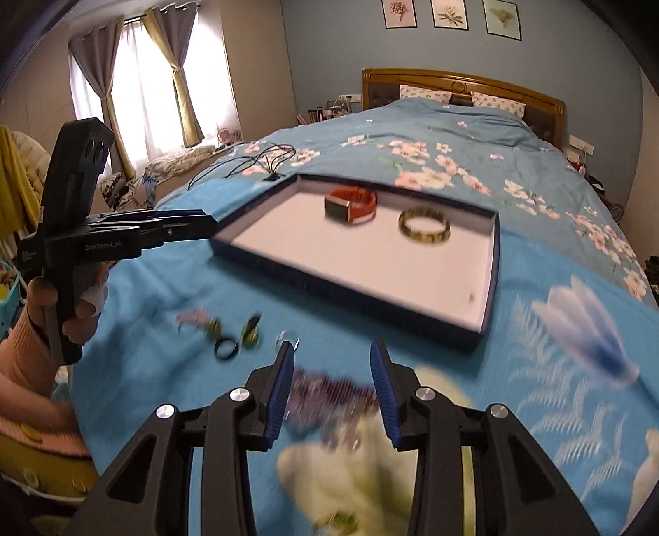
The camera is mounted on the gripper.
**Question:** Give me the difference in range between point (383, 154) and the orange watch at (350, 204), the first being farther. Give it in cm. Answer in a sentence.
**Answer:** Relative to the orange watch at (350, 204), point (383, 154) is further back by 31.3 centimeters.

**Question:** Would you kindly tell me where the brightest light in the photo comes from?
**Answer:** The brightest light comes from the curtained window at the upper left.

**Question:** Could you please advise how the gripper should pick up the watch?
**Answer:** It would be best to grip it gently by its band, avoiding pressure on the watch face.

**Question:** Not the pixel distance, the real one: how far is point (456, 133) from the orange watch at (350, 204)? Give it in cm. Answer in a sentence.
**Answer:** distance from point (456, 133) to the orange watch at (350, 204) is roughly 116.3 centimeters

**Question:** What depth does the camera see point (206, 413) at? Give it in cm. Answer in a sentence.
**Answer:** Relative to the camera, point (206, 413) sits at a depth of 7.1 centimeters.

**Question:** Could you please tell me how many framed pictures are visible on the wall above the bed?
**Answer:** There are three framed pictures visible on the wall.

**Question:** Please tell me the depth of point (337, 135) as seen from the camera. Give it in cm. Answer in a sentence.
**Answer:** Measured from the camera, point (337, 135) is 101.1 centimeters away.

